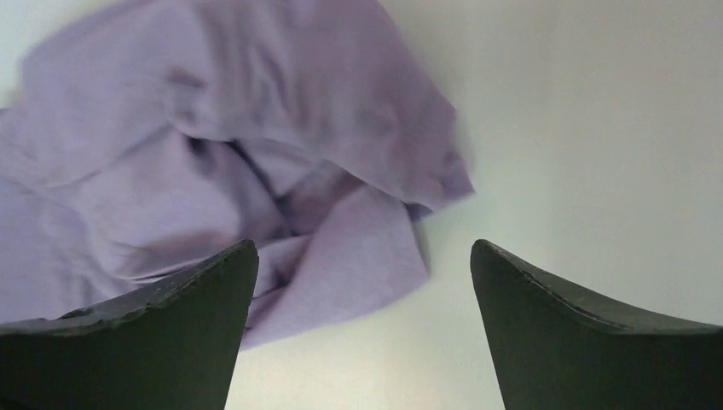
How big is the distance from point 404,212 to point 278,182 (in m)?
0.09

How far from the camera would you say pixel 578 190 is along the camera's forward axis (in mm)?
219

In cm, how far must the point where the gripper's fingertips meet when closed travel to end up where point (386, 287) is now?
8.8

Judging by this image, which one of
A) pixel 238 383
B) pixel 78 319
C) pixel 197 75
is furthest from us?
pixel 238 383

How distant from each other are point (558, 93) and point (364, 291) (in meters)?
0.17

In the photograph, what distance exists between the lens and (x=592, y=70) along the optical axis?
22.1 cm

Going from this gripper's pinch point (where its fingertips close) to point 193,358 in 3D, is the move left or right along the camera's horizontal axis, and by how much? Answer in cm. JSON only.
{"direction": "left", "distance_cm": 4.4}

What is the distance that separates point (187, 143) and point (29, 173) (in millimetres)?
151

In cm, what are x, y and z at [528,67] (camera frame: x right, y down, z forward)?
(10.1, -8.6, 22.6)

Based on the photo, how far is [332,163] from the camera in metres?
0.24

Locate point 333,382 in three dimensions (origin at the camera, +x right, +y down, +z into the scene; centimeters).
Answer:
(-2.0, 11.3, 23.5)

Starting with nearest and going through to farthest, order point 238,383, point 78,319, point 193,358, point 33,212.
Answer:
1. point 78,319
2. point 193,358
3. point 238,383
4. point 33,212

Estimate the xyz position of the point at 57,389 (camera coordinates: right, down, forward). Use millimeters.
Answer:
(-48, 29, 57)

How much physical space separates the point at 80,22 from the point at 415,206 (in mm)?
274

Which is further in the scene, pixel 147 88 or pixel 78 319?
pixel 147 88

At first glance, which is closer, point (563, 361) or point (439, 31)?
point (563, 361)

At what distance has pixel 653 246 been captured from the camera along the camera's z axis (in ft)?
0.70

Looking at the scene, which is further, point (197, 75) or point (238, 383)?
point (238, 383)

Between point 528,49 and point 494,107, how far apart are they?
0.04 m

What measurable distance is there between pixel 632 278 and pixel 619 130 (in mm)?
88

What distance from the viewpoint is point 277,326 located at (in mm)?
227

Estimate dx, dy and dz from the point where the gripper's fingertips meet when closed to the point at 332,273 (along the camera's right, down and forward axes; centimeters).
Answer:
(-1.9, 2.4, 7.6)

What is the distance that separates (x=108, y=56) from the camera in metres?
0.24

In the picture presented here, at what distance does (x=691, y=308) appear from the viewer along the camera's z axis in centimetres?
20.9

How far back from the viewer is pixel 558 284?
0.10 metres

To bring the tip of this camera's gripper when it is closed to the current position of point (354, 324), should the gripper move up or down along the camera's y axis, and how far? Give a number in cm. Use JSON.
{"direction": "down", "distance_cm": 5.8}

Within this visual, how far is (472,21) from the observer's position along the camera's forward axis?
232 mm
